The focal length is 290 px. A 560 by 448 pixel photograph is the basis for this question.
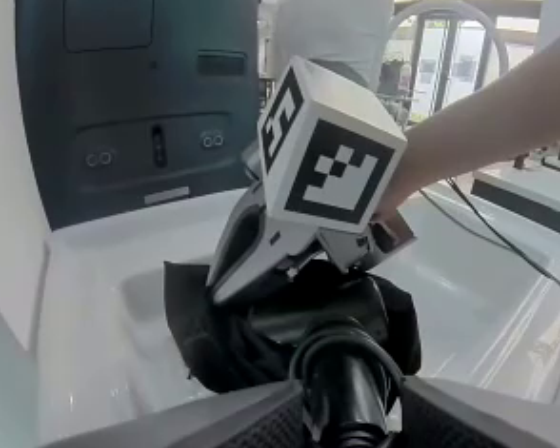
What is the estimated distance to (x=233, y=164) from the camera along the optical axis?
0.704 meters

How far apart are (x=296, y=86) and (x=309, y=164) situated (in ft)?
0.152

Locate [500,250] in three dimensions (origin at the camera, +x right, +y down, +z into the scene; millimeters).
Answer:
(390, 45, 417)

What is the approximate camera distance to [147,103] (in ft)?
1.764

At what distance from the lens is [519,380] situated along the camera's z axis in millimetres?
173

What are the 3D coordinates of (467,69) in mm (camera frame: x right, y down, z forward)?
(3382, -3028, 4343)

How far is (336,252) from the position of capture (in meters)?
0.191

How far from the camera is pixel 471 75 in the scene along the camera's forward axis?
4.312m

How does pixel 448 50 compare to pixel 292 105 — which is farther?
pixel 448 50

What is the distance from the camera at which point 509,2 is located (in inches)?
129.89

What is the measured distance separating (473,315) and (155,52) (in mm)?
762

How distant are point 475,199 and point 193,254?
53.1cm

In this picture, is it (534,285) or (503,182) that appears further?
(503,182)

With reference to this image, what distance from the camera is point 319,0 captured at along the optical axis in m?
0.842

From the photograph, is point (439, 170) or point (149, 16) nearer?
point (439, 170)

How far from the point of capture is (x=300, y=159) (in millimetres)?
146

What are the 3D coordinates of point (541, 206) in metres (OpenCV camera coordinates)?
(0.804, -0.066, 0.664)

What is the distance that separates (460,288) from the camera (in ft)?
1.546

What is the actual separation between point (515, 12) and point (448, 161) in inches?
240.13

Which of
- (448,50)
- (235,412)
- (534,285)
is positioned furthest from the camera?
(448,50)

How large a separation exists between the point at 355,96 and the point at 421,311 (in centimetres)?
42.1

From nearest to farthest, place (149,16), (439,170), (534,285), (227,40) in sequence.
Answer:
(439,170) → (534,285) → (149,16) → (227,40)

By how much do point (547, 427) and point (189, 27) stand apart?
27.32 inches
